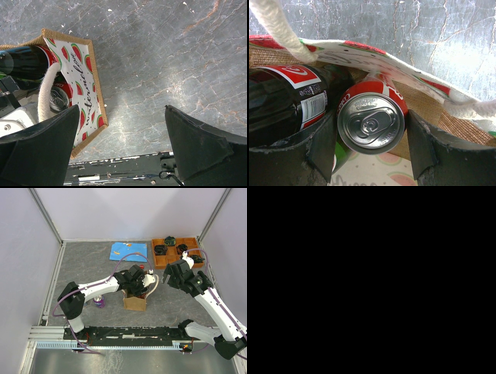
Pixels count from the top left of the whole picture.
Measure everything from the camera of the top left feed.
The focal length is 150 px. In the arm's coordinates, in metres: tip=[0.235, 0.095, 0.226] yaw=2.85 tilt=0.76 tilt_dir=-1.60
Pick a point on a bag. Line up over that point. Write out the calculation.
Bag: at (88, 89)
Where the gripper would land: (143, 86)
Offset right in the image ≈ -0.111 m
Offset up in the image ≈ -0.002 m
Image right, in the arm's axes = (cos(yaw), sin(yaw)) = (cos(2.85), sin(2.85)) = (-0.958, 0.287)
Image up, in the arm's axes = (-sin(yaw), cos(yaw)) = (-0.287, -0.958)
Move = offset right × image right + offset up × image up = -0.111 × (-0.958, 0.287) + (-0.002) × (-0.287, -0.958) = (0.107, -0.030) m
New position = tip + move = (0.235, 0.095) + (0.107, -0.030) = (0.342, 0.065) m
Distance to move = √(0.107² + (-0.030)²) = 0.111 m
Lined up before the move (within 0.02 m)? 0.111 ≥ 0.02, so no
